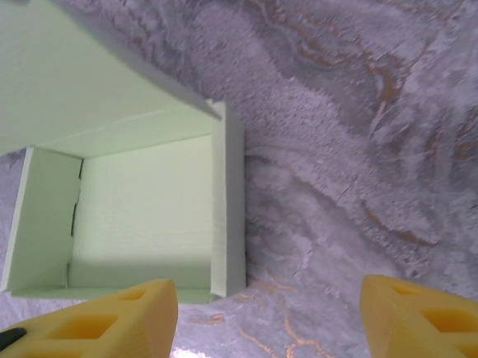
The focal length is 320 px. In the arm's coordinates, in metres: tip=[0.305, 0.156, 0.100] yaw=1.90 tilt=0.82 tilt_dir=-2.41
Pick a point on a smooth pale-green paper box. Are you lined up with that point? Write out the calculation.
Smooth pale-green paper box: pixel (130, 199)
Spot straight below the gripper: (330, 280)
Error right in the image ≈ -0.139 m
Error up in the image ≈ 0.056 m
Image right, in the arm's axes = (cos(yaw), sin(yaw)) = (cos(1.90), sin(1.90)) = (-0.323, 0.946)
Image up, in the arm's axes = (-sin(yaw), cos(yaw)) = (-0.946, -0.323)
Move = error right * image right + error up * image up = -0.139 * (-0.323, 0.946) + 0.056 * (-0.946, -0.323) = (-0.008, -0.150) m
Goal = tip + move = (0.305, 0.156) + (-0.008, -0.150) = (0.297, 0.006) m
Distance to move = sqrt((-0.008)^2 + (-0.150)^2) = 0.150 m
Lined up (within 0.02 m)? 0.150 >= 0.02, so no
